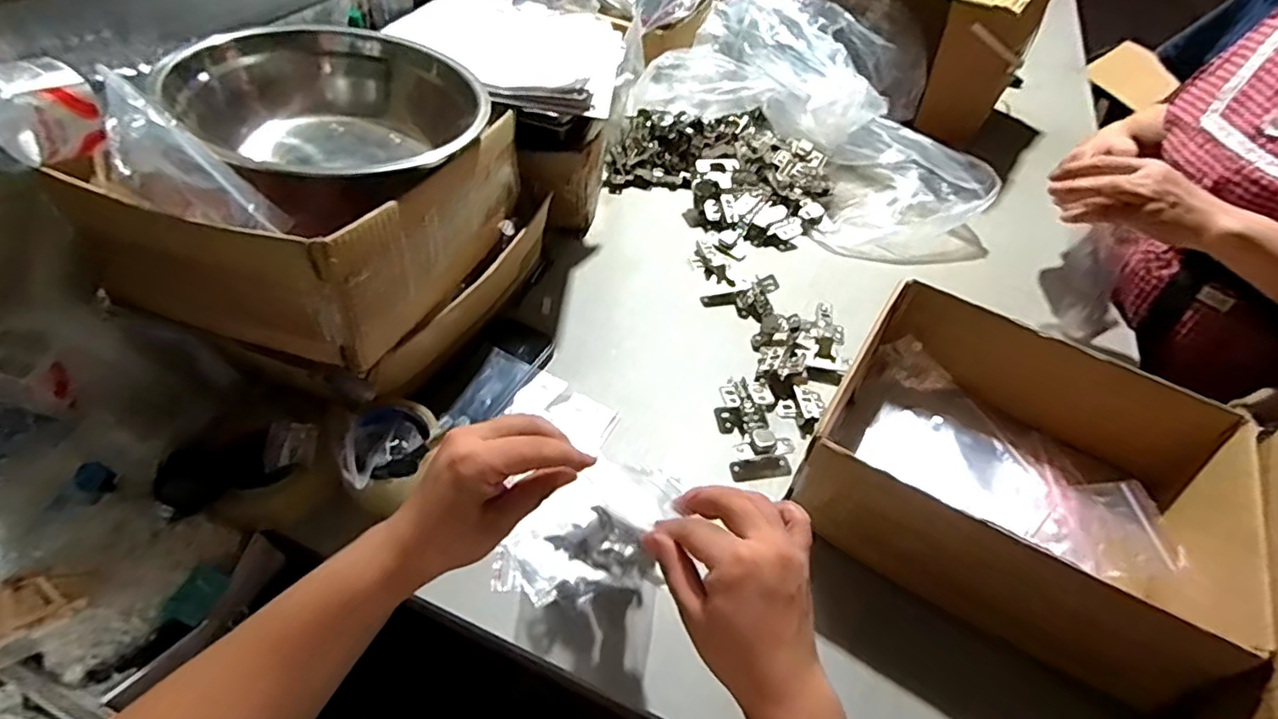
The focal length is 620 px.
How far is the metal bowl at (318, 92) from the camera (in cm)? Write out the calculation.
Endpoints: (153, 97), (490, 97)
Real size ≈ 29.6 cm
Size in the image = 490 − 153 = 337 px
Depth = focal length × real size / size in the image = 620 × 29.6 / 337 = 54.5 cm
